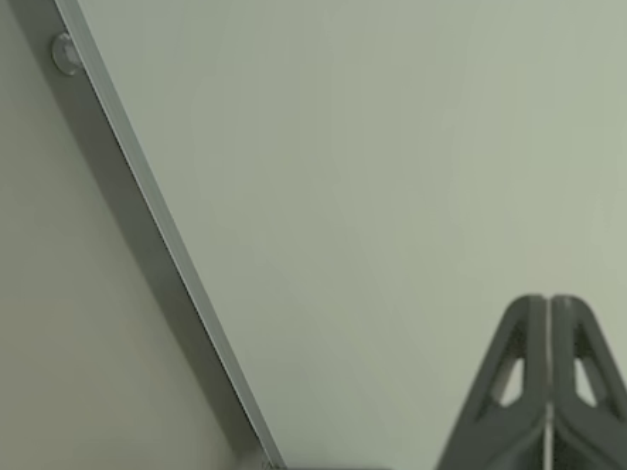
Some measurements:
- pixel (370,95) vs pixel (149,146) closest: pixel (370,95)
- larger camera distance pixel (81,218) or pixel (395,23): pixel (81,218)
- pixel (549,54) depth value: 54 cm
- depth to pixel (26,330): 71 cm
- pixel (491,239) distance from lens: 66 cm
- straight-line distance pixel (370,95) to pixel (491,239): 18 cm
